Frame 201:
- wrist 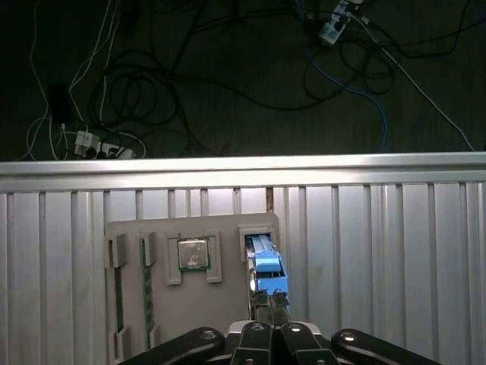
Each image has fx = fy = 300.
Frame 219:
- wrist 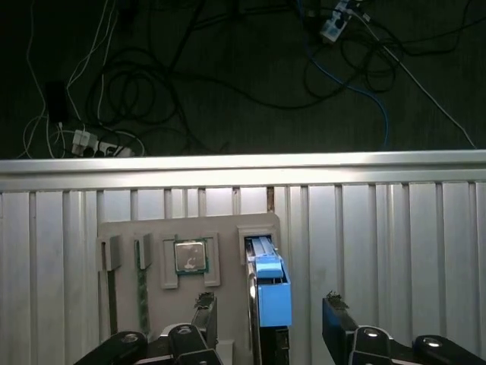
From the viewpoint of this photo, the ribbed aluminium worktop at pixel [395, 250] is 14 in away.
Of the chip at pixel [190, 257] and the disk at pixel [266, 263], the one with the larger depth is the chip.
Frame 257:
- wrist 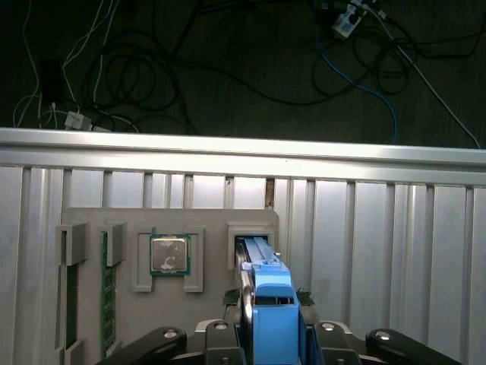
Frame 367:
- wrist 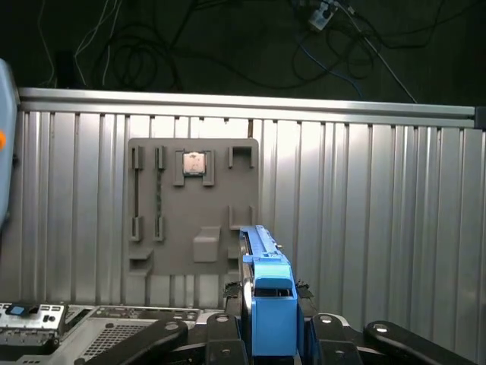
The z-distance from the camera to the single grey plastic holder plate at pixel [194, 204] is 19 in.
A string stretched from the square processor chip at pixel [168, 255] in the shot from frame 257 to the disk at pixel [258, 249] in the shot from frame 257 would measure 4 in.
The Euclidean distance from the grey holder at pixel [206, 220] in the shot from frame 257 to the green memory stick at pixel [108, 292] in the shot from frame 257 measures 4 in.
